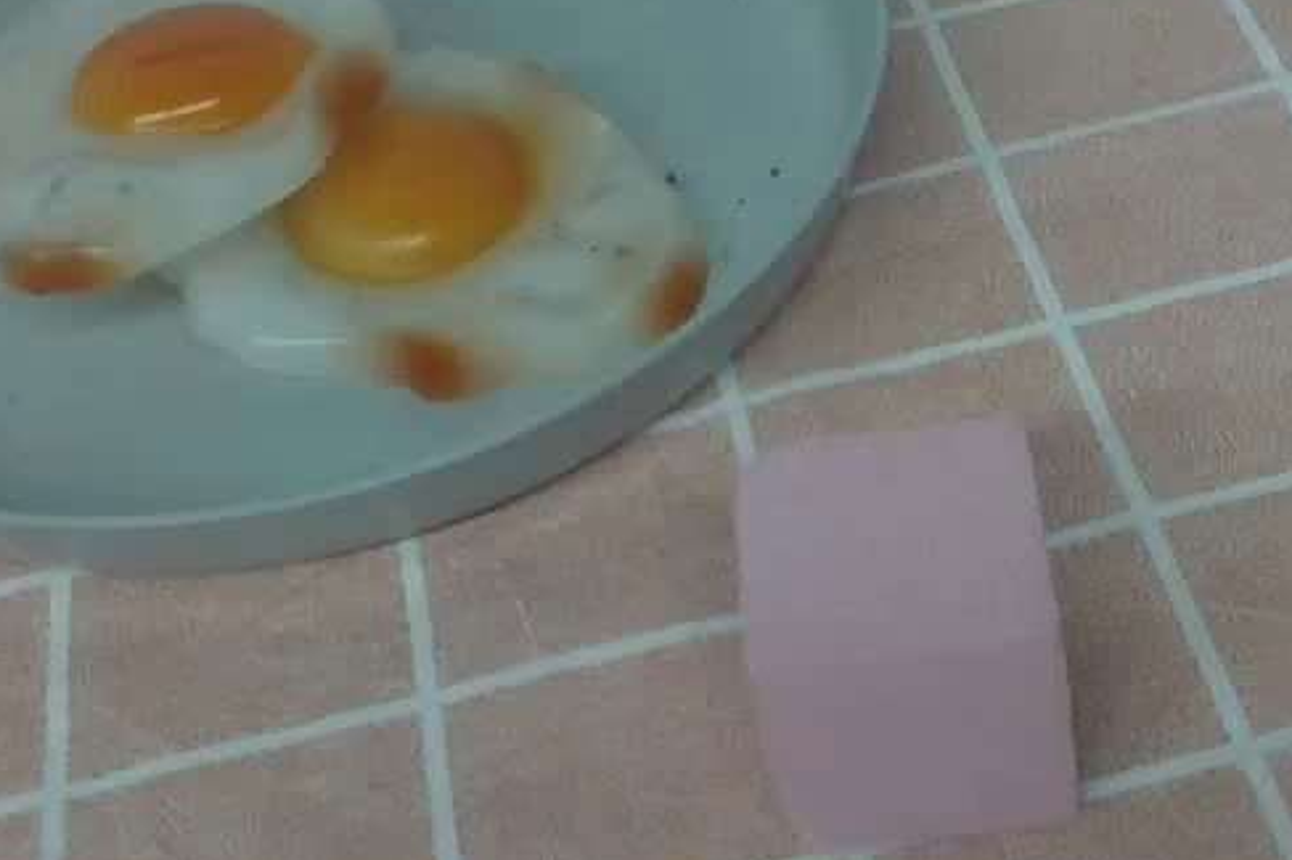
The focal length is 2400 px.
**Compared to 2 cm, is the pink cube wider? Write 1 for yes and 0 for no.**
1

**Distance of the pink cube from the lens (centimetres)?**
26.5

